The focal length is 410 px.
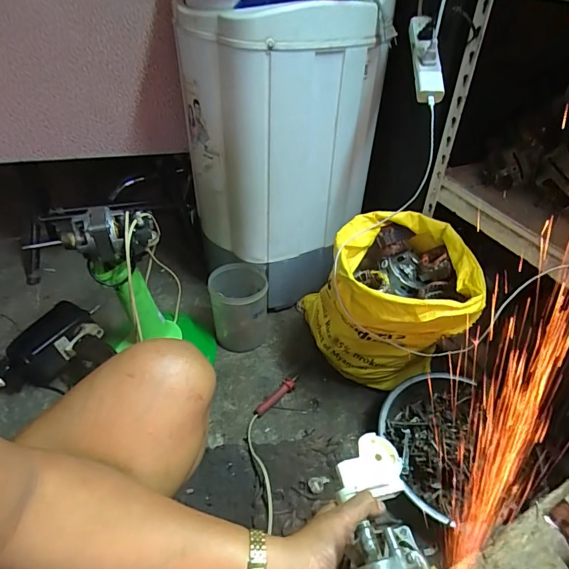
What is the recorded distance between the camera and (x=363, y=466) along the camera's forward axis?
43.4 cm

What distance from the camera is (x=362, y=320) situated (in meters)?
0.745

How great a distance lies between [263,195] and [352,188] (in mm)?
231

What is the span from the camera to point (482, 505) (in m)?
0.674

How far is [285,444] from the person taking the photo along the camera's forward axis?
84.3 cm

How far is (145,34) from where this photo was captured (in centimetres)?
87.0

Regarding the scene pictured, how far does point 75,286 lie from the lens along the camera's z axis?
1216 millimetres

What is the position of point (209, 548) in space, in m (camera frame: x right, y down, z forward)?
(-0.060, 0.213, 0.339)

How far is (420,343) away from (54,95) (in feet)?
3.185

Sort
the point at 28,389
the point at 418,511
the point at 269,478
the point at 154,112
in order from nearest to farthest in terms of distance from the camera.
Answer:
the point at 418,511 < the point at 269,478 < the point at 28,389 < the point at 154,112

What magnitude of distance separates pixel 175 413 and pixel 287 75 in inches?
24.76

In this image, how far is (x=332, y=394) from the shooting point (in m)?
0.952

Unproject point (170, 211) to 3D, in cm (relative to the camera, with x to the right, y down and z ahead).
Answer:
(-33.7, -21.8, 122.5)

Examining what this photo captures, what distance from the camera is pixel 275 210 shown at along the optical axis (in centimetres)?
102.3

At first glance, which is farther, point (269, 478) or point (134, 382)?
point (269, 478)

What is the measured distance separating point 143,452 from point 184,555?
9.3 centimetres

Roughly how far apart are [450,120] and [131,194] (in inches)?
47.42

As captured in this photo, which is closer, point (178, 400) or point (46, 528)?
point (46, 528)

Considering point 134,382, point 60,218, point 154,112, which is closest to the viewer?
point 134,382

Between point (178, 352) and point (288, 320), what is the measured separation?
69.2 cm

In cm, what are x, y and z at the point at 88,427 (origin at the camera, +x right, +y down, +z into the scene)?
(-17.4, 12.7, 37.5)

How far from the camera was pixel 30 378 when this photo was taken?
2.979 feet
